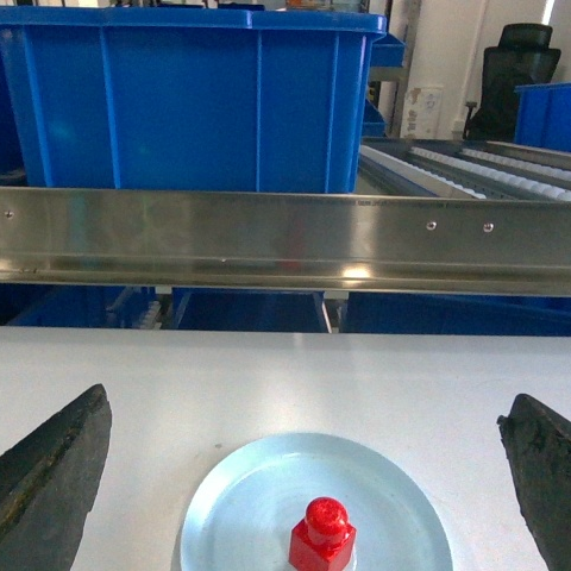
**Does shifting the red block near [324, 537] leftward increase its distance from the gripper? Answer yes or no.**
no

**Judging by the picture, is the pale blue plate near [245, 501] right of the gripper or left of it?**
left

